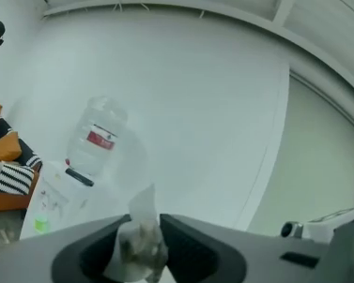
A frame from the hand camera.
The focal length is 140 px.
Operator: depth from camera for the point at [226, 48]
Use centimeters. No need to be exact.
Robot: about 114 centimeters
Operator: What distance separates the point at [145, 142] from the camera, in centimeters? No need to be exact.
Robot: about 94 centimeters
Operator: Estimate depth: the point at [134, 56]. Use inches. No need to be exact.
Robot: about 45 inches
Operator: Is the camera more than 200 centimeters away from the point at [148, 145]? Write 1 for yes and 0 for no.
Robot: 0
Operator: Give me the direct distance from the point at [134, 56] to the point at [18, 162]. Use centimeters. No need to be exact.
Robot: about 147 centimeters
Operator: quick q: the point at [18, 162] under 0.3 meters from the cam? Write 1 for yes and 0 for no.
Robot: 0
